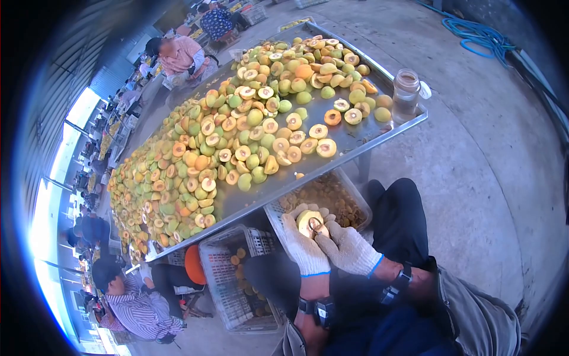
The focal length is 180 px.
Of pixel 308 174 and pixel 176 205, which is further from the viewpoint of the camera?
pixel 176 205

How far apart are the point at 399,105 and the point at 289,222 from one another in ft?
1.571

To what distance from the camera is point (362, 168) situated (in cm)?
98.5

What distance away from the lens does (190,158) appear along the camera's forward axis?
67.8 cm

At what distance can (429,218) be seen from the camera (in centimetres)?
79.5

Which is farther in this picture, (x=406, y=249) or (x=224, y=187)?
(x=224, y=187)

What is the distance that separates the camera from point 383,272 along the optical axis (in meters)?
0.301

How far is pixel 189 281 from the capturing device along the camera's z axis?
99.5cm

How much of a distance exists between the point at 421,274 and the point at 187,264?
1.234m

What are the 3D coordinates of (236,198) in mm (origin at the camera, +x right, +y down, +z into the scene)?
(-262, 61, 709)

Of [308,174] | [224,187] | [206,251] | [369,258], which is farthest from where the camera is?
[206,251]

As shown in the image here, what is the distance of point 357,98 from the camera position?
1.958ft

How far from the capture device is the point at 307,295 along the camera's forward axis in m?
0.324

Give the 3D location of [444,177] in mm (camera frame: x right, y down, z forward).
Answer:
(842, -35, 836)

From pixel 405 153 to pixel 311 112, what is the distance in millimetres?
637

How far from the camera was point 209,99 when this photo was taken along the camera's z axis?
648 mm

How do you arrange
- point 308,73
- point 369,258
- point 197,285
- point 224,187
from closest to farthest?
1. point 369,258
2. point 308,73
3. point 224,187
4. point 197,285

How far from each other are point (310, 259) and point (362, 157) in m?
0.823

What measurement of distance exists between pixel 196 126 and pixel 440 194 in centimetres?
129.6

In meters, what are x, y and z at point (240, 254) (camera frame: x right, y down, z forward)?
(-0.372, 0.437, 1.015)

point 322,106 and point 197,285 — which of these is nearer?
point 322,106

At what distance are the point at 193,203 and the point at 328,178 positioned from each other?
0.671 m

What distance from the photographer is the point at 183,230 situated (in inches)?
26.13
